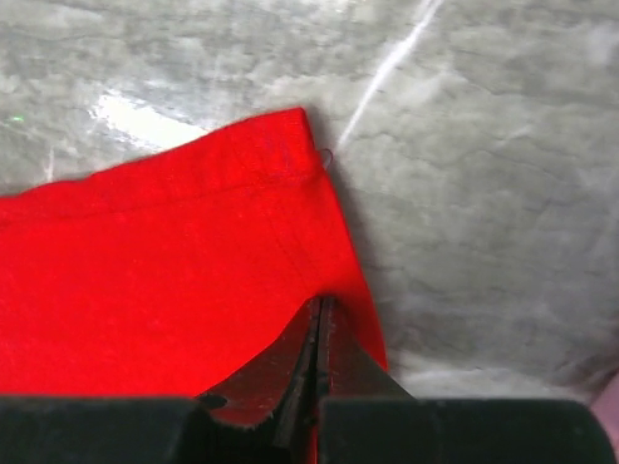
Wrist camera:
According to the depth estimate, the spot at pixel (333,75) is 0.122 m from the camera.
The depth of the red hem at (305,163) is 0.131 m.
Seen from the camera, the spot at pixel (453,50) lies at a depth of 0.111 m.
